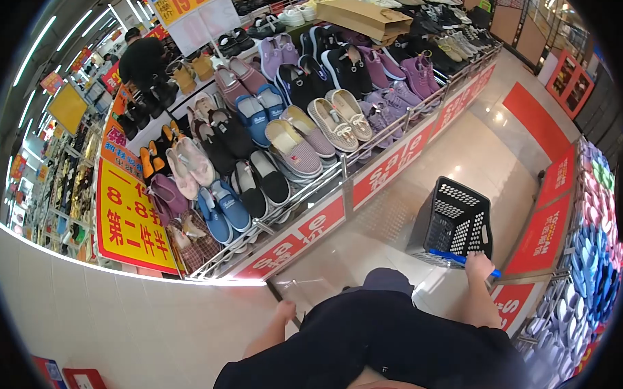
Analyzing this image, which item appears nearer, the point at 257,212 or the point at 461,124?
the point at 257,212

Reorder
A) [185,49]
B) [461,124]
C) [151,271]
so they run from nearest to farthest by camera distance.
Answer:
1. [151,271]
2. [185,49]
3. [461,124]

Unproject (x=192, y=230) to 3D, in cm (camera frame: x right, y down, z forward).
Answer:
(-45.6, 13.7, 70.9)

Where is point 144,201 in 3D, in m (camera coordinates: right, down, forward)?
(-0.746, 0.029, 0.728)

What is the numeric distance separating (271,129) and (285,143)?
73mm

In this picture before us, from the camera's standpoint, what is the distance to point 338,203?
102.1 centimetres

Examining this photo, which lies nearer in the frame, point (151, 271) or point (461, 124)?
point (151, 271)

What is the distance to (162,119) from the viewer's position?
790 millimetres

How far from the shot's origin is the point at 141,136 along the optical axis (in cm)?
77.3

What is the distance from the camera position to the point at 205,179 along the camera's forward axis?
73.4 cm

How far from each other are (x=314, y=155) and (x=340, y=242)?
2.957 feet

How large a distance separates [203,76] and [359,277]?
156.1 cm

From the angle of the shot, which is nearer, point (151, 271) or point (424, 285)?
point (151, 271)

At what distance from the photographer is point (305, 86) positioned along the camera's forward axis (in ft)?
2.31

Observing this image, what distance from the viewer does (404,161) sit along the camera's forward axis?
1232 mm

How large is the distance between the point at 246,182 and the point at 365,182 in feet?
1.91

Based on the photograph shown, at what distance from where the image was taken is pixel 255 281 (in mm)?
1149

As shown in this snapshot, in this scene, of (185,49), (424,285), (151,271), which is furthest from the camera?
(424,285)

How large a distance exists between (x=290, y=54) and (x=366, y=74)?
0.34 meters

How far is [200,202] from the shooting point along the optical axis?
2.385 ft

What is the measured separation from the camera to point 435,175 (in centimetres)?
177.4

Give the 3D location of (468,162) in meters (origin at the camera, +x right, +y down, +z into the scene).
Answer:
(1.666, -0.347, 1.762)

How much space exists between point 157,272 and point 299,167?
0.64 meters
